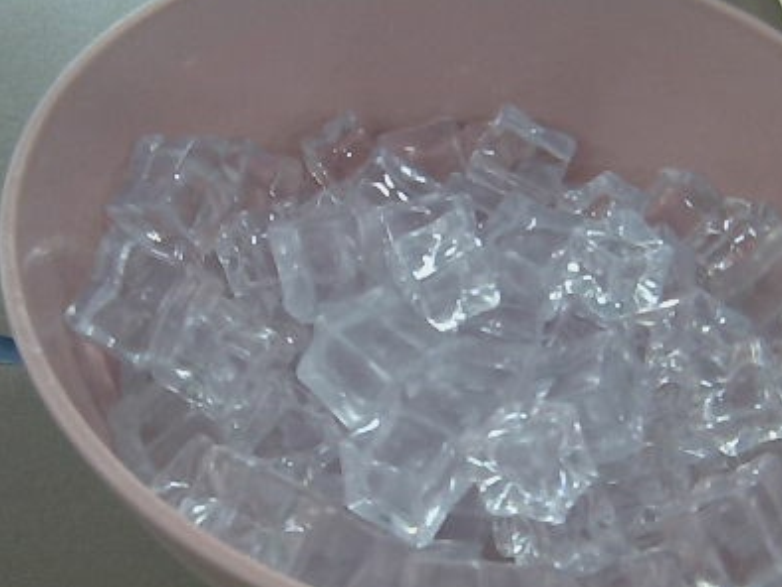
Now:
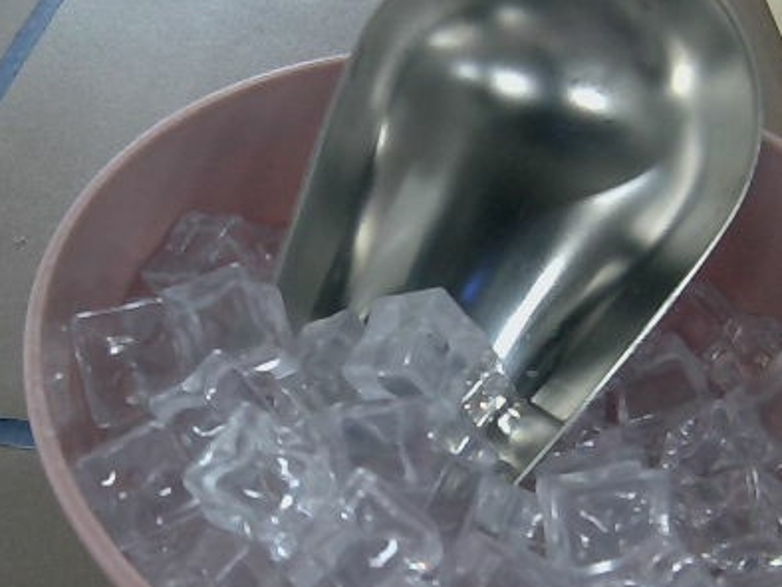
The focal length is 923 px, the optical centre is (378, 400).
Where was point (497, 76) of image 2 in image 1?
moved
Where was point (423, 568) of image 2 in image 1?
moved
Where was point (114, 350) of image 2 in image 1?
moved
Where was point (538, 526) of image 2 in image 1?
moved
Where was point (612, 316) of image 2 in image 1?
moved
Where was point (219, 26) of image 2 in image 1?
out of view
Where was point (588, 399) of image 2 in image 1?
moved
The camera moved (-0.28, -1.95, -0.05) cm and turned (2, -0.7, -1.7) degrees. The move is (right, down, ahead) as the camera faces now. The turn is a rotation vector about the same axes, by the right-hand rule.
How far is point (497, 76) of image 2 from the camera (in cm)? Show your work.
In image 1: it moved, so can't triangulate
Depth ≈ 21.3 cm
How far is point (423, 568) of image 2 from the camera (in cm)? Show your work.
In image 1: it moved, so can't triangulate
Depth ≈ 18.7 cm
